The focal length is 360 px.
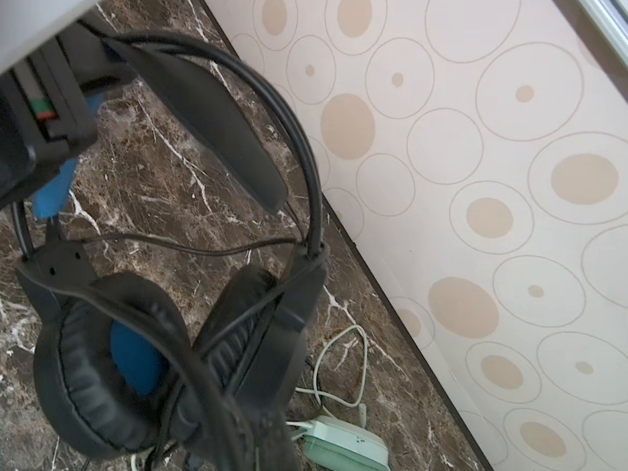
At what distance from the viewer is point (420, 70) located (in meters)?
0.51

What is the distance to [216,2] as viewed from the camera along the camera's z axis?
2.196ft

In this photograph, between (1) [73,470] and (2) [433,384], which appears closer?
(1) [73,470]

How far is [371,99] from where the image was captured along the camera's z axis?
1.880 ft

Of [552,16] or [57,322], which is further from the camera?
[552,16]

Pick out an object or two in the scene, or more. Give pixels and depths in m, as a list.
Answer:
- black headphones (80, 384): 0.166 m

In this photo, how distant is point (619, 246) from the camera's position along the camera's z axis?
46.9 cm

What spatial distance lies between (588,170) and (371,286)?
330 mm

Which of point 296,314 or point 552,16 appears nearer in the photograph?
point 296,314

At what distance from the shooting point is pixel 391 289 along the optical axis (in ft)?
2.29

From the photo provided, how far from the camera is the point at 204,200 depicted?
0.52 m

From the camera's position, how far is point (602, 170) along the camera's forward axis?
0.45 meters

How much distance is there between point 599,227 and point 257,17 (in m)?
0.58

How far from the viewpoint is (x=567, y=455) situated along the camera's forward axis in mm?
618

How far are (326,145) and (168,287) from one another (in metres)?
0.37

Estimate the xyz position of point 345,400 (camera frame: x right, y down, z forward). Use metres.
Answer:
(0.042, 0.228, 0.551)

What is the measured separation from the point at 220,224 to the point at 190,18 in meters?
0.39

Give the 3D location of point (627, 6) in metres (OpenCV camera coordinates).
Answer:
(0.272, -0.191, 0.358)
